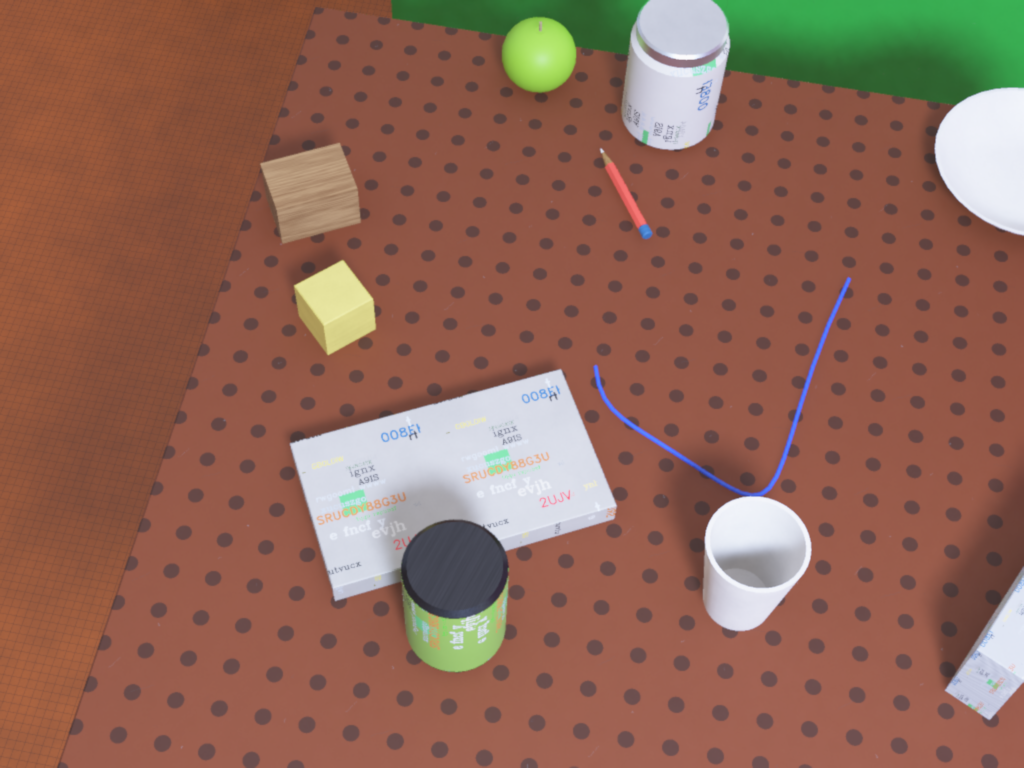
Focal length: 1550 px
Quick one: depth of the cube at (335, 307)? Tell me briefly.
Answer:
The depth of the cube at (335, 307) is 1.24 meters.
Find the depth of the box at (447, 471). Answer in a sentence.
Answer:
Relative to the camera, the box at (447, 471) sits at a depth of 1.19 meters.
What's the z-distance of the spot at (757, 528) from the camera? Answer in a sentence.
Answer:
The z-distance from the camera to the spot at (757, 528) is 1.13 meters.
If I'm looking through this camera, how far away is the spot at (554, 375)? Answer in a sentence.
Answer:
From the lens, the spot at (554, 375) is about 1.24 meters away.
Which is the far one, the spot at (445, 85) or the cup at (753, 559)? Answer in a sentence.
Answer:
Comparing the spot at (445, 85) with the cup at (753, 559), the object at greater depth is the spot at (445, 85).
